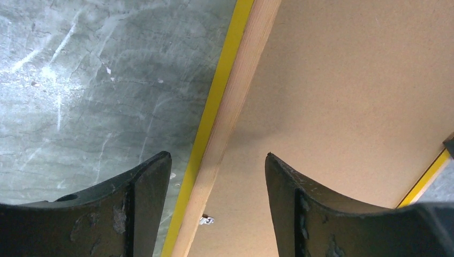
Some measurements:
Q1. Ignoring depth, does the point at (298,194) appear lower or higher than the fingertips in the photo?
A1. Lower

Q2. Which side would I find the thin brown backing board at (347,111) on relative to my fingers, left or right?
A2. right

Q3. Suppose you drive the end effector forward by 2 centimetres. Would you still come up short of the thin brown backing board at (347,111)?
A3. Yes

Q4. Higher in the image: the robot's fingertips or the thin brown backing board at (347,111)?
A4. The thin brown backing board at (347,111)

